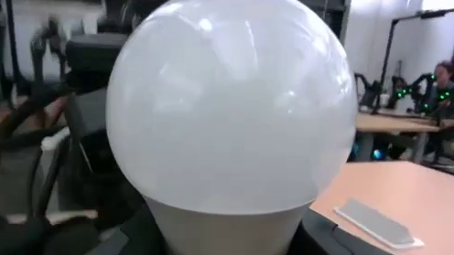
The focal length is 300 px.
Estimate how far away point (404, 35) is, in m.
3.484
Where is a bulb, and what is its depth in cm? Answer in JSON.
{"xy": [232, 99], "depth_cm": 5.4}
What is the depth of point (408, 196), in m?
0.847
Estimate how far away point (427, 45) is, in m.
3.494
